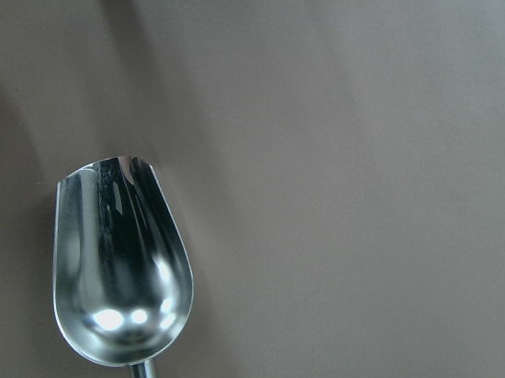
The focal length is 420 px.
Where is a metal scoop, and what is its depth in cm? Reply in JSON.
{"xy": [123, 281], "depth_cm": 30.9}
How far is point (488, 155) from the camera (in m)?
0.352
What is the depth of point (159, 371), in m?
0.340
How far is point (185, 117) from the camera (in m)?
0.335
